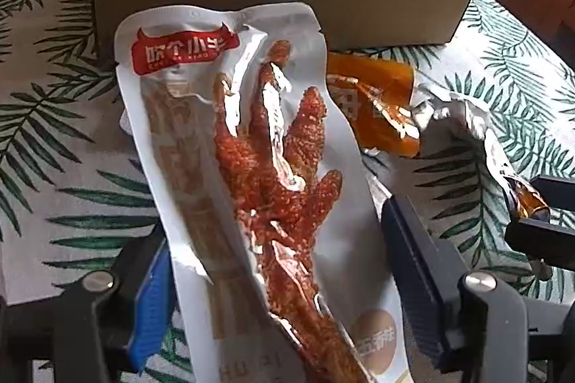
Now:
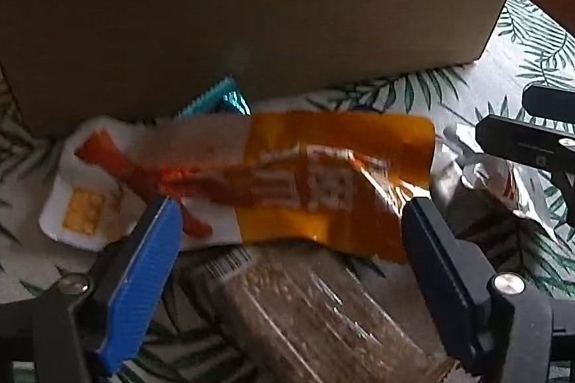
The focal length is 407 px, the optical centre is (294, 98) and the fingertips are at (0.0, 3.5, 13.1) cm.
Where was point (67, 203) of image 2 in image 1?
[144, 112]
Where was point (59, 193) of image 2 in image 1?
[135, 105]
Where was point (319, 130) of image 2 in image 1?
[333, 65]
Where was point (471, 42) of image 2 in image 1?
[443, 28]
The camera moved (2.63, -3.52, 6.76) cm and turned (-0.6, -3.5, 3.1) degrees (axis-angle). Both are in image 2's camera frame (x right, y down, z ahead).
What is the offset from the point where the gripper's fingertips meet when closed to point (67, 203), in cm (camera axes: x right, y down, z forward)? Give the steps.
In image 1: (144, 112)
Lens distortion: too large to triangulate
Depth by eye ≈ 15.0 cm
Right of the camera ≈ -9.7 cm
Down from the camera ≈ 4.5 cm
Offset = (right, down, depth) − fingertips = (-9.7, 4.5, 15.0) − (0.0, 3.5, 13.1) = (-9.7, 1.0, 1.9) cm
Would the fingertips close on that exact spot? no
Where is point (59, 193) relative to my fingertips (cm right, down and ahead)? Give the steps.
In image 1: (135, 105)
Lens distortion: too large to triangulate
Depth by eye ≈ 15.3 cm
Right of the camera ≈ -10.3 cm
Down from the camera ≈ 4.2 cm
Offset = (right, down, depth) − fingertips = (-10.3, 4.2, 15.3) − (0.0, 3.5, 13.1) = (-10.3, 0.7, 2.2) cm
Would the fingertips close on that exact spot? no
